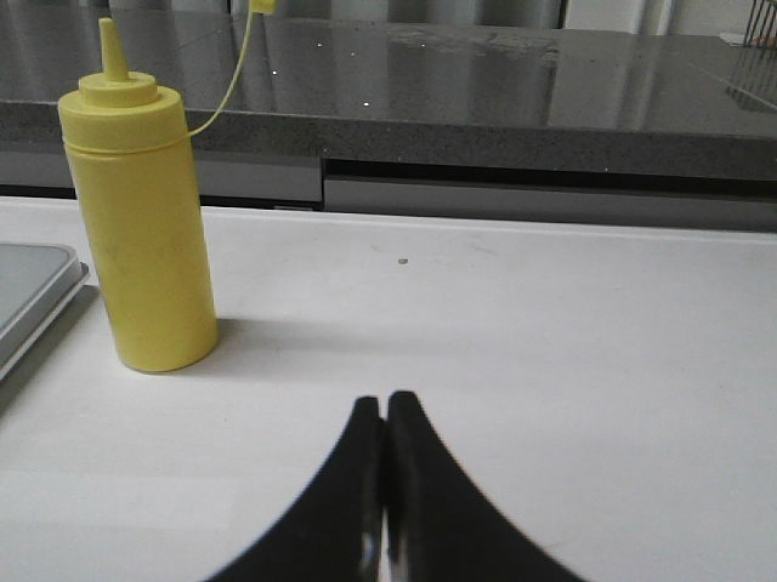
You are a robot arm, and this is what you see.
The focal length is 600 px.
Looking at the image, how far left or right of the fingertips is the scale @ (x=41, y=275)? 231 millimetres left.
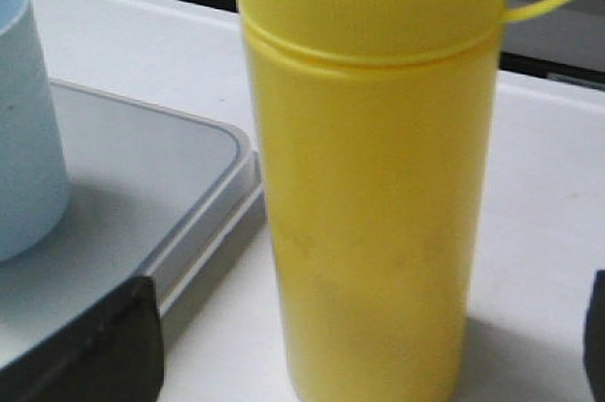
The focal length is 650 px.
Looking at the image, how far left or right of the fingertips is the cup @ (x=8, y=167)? 118 millimetres left.
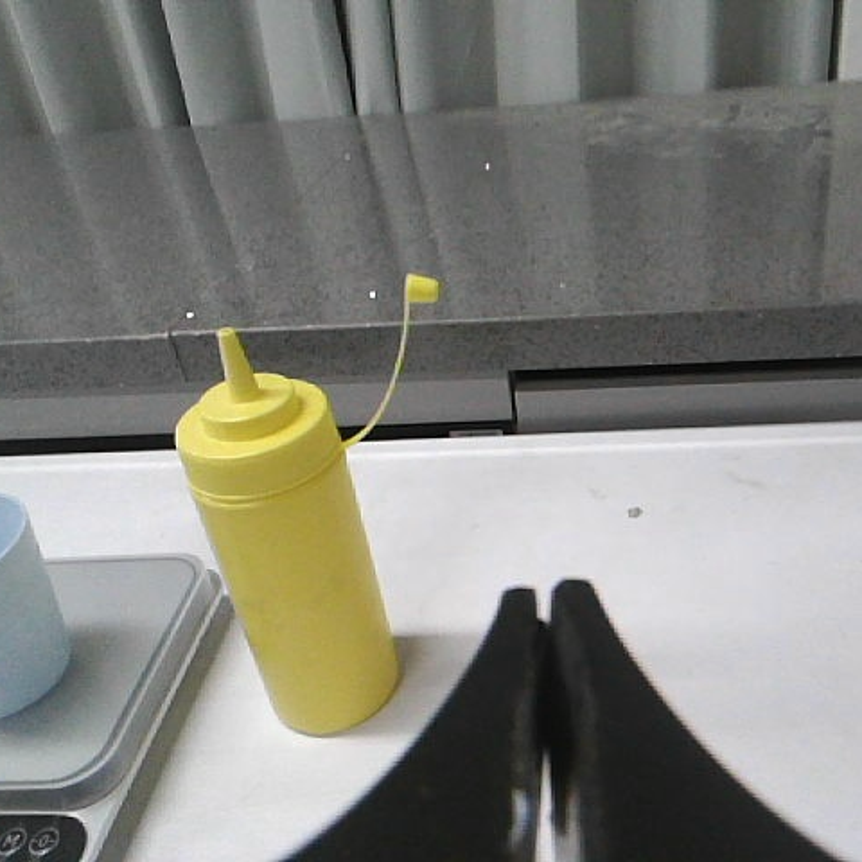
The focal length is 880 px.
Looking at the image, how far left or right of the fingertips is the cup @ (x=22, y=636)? 230 millimetres left.
